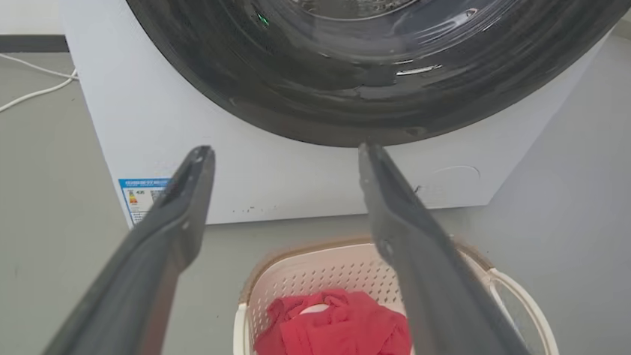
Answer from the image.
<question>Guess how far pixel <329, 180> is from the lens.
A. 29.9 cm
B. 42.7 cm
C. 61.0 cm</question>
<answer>C</answer>
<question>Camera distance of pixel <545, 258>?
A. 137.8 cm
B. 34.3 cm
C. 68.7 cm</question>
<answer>C</answer>
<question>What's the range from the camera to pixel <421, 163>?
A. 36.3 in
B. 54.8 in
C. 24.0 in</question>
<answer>C</answer>
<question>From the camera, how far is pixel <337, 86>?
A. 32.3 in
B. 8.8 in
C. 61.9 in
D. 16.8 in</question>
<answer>D</answer>
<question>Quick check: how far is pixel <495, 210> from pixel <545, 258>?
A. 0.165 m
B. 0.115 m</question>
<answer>B</answer>
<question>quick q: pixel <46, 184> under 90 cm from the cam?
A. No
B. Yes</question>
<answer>B</answer>
